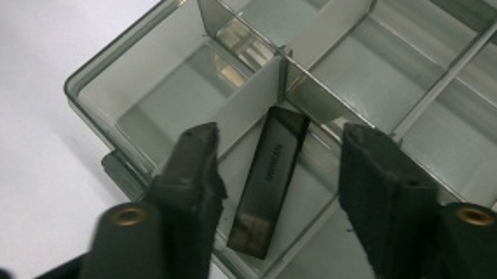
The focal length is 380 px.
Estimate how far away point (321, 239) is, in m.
0.152
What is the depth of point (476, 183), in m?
0.156
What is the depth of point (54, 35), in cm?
19.0
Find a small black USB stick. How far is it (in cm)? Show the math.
Pixel: (272, 180)
Opposite edges: (245, 253), (290, 110)
Size in the image = sqrt((290 - 245)^2 + (253 - 110)^2) = 150 px
Actual size ≈ 6.0 cm
Depth = focal length * actual size / size in the image = 380 * 6.0 / 150 = 15.2 cm
